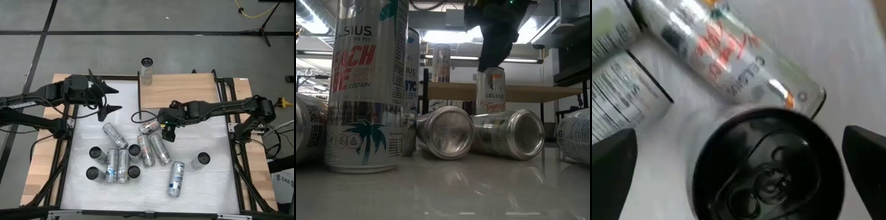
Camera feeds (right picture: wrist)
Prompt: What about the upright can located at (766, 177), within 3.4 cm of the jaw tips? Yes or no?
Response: Yes

